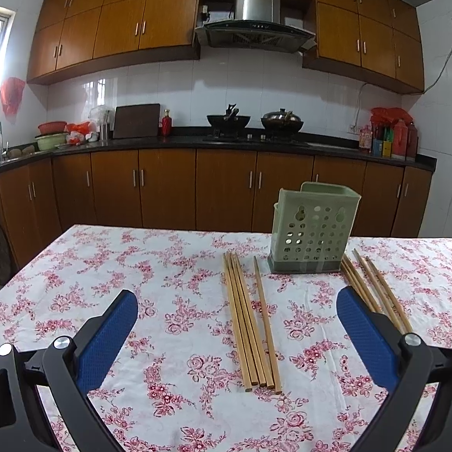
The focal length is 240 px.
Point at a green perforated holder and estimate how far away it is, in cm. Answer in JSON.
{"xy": [312, 222], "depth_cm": 35.8}
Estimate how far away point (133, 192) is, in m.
1.500
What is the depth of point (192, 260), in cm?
41.1
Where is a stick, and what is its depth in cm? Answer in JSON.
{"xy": [228, 282], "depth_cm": 36.1}
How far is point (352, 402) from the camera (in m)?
0.167
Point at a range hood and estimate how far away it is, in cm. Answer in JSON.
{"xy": [256, 26], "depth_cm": 123.3}
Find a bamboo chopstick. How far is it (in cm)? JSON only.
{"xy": [379, 275], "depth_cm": 38.4}
